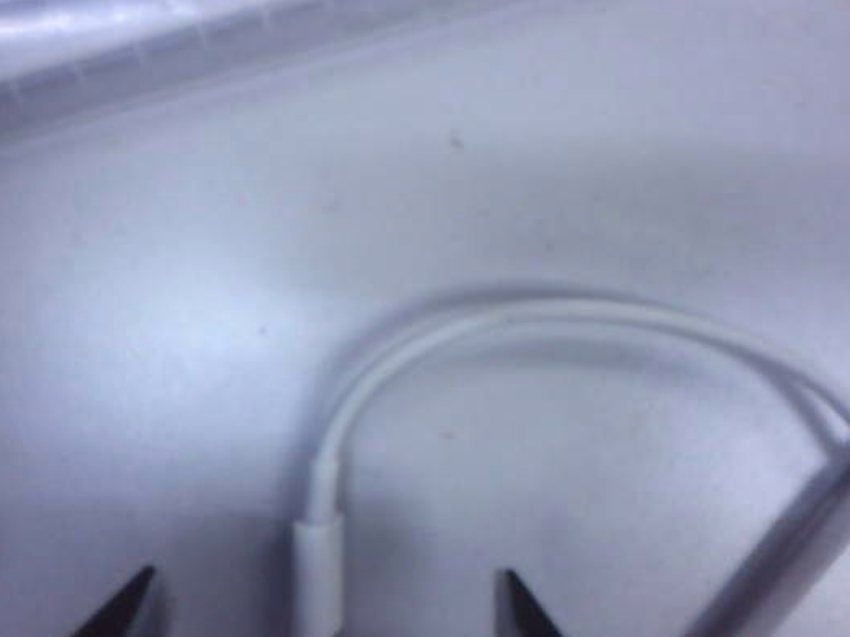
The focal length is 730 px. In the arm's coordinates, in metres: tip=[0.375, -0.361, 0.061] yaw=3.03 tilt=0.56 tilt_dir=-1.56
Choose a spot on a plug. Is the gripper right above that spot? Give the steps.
Plug: at (317, 584)
Going straight down, the gripper lands at: (355, 523)
Offset right in the image ≈ -0.005 m
Offset up in the image ≈ -0.009 m
Image right, in the arm's axes = (cos(yaw), sin(yaw)) = (cos(3.03), sin(3.03)) = (-0.994, 0.111)
Image up, in the arm's axes = (-sin(yaw), cos(yaw)) = (-0.111, -0.994)
Move = offset right × image right + offset up × image up = -0.005 × (-0.994, 0.111) + (-0.009) × (-0.111, -0.994) = (0.006, 0.008) m
New position = tip + move = (0.375, -0.361) + (0.006, 0.008) = (0.381, -0.353) m
Length of the move = √(0.006² + 0.008²) = 0.010 m
Lined up (within 0.02 m)? 0.010 < 0.02, so yes
